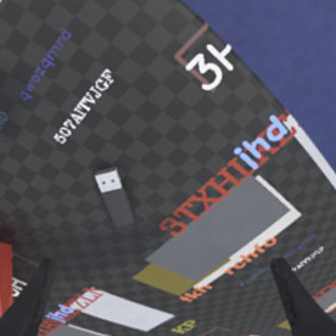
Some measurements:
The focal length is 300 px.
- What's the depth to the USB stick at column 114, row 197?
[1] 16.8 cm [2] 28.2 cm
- 1
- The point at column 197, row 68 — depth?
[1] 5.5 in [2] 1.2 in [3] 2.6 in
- 1
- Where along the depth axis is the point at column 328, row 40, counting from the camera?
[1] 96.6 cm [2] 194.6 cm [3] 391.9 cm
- 1
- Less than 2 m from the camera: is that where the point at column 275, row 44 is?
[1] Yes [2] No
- 1
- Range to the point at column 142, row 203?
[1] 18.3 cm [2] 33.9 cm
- 1
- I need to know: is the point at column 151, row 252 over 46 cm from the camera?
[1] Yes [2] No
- 2
